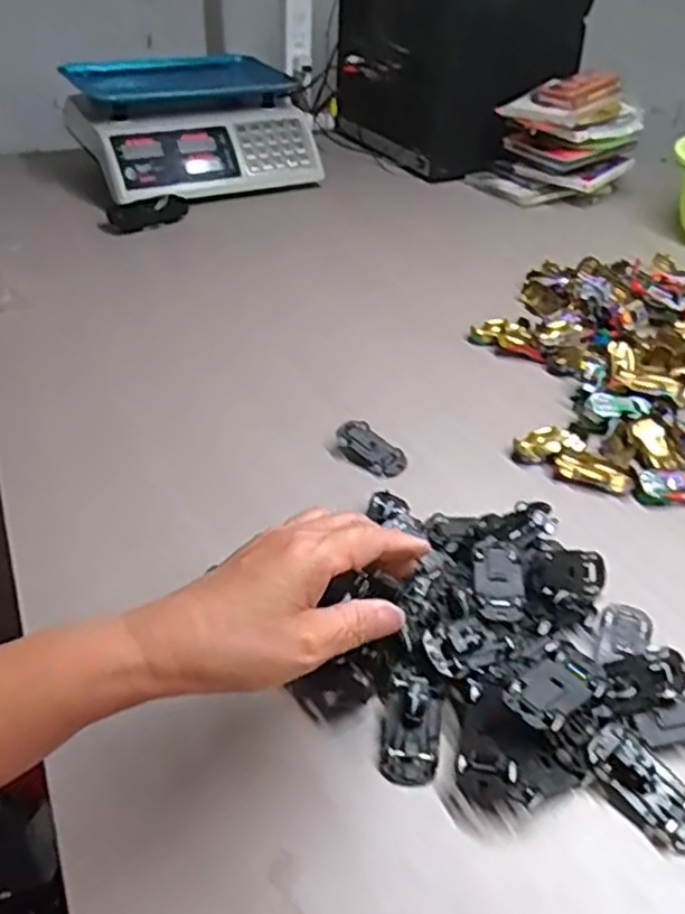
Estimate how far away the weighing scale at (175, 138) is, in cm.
114.9
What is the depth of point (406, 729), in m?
0.38
